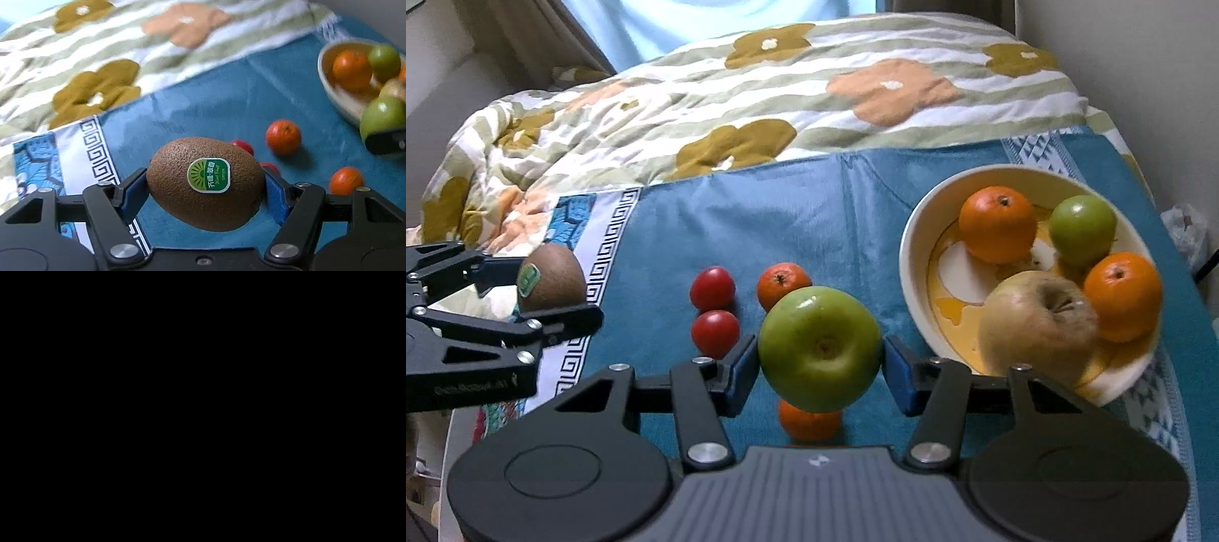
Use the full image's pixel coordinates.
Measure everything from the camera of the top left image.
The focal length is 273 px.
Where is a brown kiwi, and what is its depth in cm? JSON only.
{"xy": [205, 183], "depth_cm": 11.7}
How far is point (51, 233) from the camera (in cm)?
6.3
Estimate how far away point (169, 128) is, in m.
0.321
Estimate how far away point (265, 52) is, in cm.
41.9
